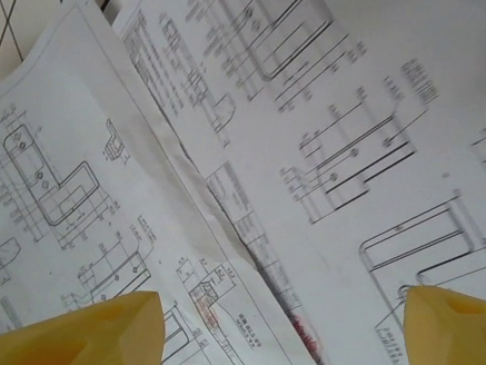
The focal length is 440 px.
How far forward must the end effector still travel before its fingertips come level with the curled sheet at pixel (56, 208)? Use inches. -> 6.7
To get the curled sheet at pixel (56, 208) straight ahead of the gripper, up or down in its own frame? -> down
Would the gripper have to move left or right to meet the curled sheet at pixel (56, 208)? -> left
